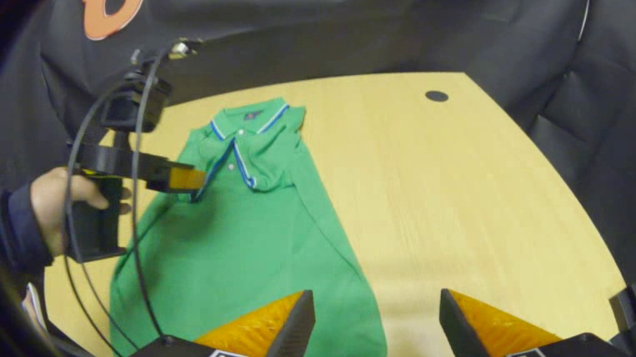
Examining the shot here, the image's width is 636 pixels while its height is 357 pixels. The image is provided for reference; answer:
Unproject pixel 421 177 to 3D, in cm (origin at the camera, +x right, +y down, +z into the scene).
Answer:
(14.8, -0.2, 36.4)

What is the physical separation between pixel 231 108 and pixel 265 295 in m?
0.517

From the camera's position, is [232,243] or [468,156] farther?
[468,156]

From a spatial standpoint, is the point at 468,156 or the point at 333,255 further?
the point at 468,156

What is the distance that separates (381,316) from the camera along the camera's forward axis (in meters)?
0.235

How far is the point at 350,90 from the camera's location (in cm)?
60.5

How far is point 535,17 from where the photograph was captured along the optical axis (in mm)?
389

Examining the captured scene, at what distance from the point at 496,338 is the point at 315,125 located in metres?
0.482

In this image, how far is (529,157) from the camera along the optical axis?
350 millimetres

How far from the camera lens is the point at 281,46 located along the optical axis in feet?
1.906

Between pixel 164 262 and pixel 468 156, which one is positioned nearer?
pixel 164 262

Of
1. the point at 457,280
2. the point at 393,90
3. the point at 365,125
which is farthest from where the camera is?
the point at 393,90

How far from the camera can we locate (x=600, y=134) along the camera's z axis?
0.420 metres

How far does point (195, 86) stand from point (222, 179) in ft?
1.381

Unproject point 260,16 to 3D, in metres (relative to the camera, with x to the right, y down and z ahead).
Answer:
(-0.160, -0.426, 0.510)

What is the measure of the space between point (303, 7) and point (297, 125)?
327mm

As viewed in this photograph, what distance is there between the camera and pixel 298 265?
0.297 m

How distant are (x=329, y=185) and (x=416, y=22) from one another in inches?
19.59

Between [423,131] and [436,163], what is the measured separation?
0.323ft

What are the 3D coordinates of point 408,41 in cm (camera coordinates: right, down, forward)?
(20.4, -39.1, 55.3)

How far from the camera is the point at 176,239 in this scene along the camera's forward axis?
0.349 metres

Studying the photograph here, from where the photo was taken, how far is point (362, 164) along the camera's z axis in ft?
1.328

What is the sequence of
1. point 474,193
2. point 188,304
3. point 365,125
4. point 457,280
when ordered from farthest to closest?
point 365,125 → point 474,193 → point 188,304 → point 457,280
